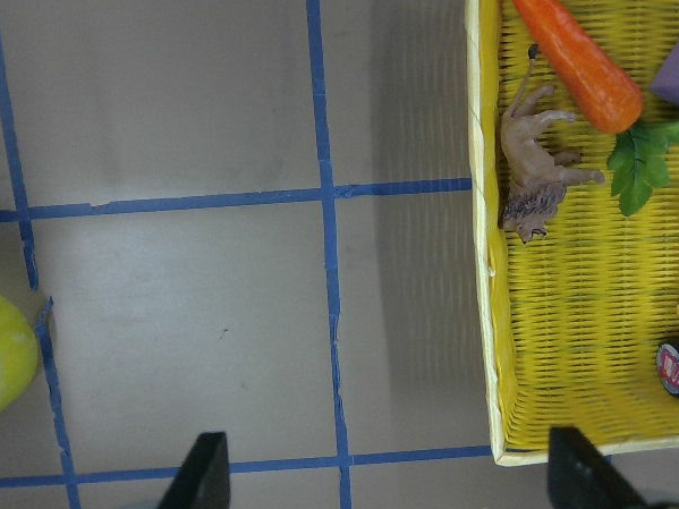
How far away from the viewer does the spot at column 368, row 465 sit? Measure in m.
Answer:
about 0.468 m
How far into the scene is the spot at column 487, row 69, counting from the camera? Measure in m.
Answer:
about 0.355 m
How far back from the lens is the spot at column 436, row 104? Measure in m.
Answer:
about 0.405 m
